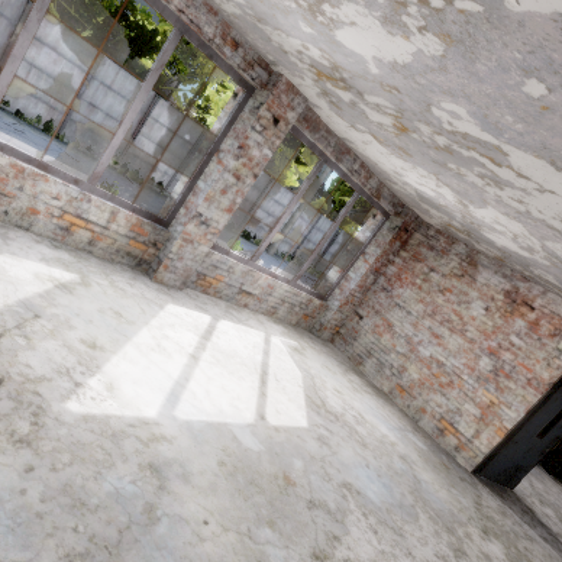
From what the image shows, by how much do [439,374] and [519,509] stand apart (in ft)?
8.07

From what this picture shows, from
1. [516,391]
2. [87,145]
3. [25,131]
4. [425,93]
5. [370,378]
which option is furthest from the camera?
[87,145]

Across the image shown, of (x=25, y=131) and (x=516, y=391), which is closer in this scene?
(x=516, y=391)

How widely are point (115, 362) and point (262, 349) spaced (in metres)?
3.19

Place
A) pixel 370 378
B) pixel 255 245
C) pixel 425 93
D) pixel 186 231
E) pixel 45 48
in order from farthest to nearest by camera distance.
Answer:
pixel 255 245 > pixel 45 48 > pixel 370 378 > pixel 186 231 > pixel 425 93

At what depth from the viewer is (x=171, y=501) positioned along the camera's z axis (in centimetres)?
288

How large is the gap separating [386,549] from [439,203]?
4.94m

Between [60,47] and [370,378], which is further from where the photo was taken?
[60,47]

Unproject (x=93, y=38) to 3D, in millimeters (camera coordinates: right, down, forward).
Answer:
(-9136, -11701, 21848)

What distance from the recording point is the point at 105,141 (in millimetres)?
19803

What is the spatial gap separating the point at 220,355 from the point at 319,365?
2886mm

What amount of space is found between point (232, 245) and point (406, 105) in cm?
1709

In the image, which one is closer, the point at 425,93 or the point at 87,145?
the point at 425,93

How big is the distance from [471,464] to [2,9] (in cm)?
1930

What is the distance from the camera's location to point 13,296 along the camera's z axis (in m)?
3.74

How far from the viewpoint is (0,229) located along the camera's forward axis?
15.4 feet

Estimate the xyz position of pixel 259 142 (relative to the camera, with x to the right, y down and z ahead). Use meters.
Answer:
(-0.31, -1.84, 6.24)

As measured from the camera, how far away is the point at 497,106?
3.19 metres

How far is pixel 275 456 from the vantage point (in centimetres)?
427

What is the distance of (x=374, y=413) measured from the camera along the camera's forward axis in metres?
7.63

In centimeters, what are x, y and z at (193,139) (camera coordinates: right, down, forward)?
(-434, -681, 2229)

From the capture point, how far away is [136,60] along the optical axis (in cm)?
2362

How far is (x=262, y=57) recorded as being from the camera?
577 centimetres
